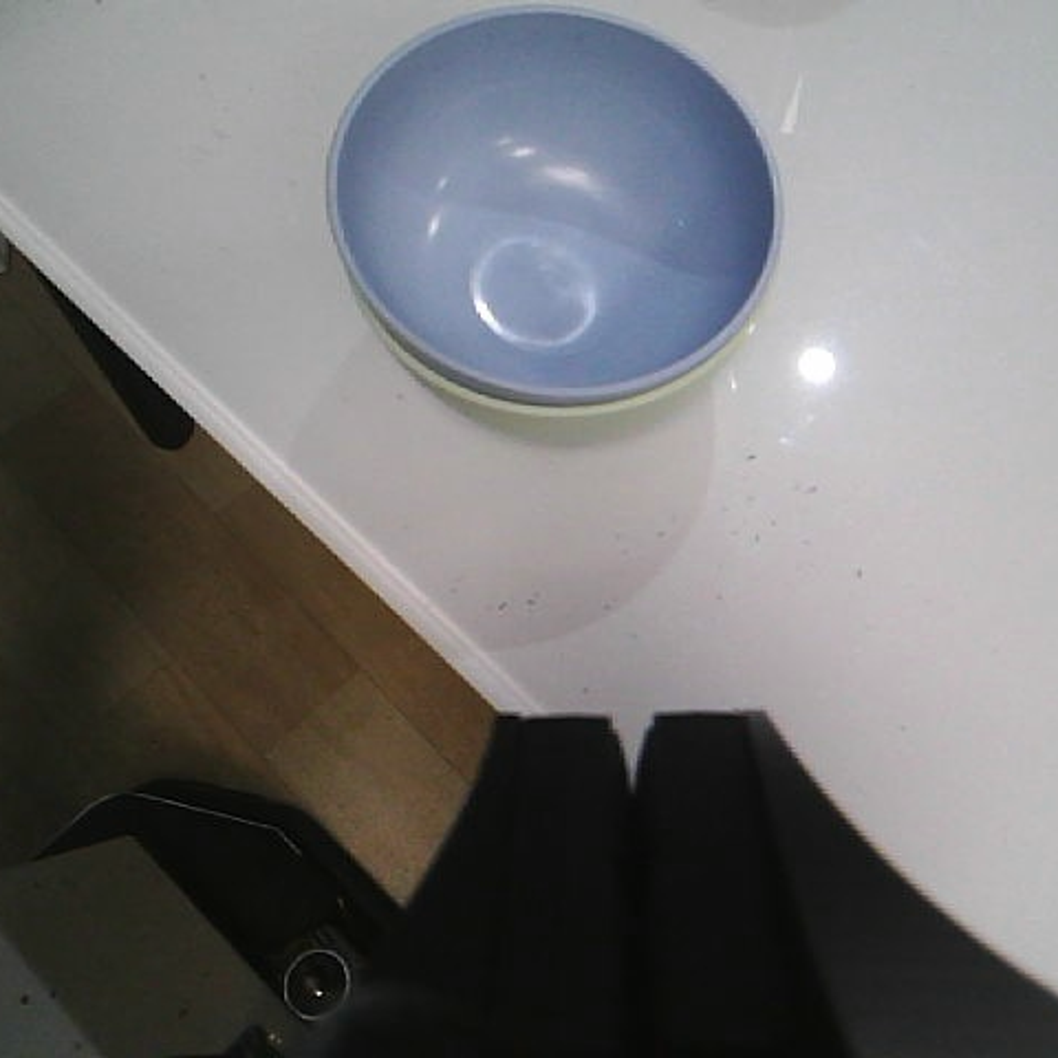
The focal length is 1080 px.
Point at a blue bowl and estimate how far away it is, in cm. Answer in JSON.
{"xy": [554, 192], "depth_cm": 37.8}
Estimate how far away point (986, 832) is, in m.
0.321
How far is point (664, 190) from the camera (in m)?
0.370
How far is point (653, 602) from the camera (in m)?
0.347
